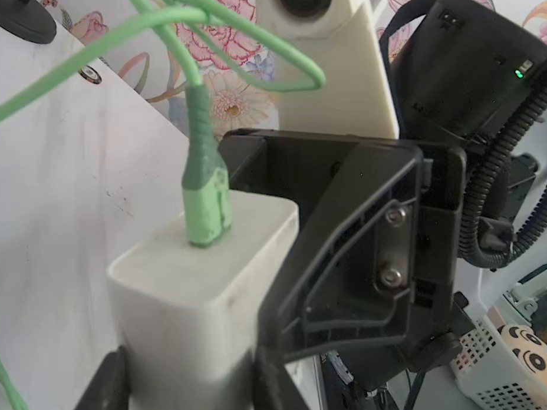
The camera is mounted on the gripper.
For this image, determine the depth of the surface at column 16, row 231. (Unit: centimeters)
26.1
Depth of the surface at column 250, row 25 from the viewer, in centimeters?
11.0
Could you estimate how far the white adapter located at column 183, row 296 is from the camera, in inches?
3.1
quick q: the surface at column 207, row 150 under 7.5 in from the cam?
Yep
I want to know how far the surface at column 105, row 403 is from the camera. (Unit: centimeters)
7.6
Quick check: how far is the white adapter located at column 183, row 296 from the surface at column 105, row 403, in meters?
0.024
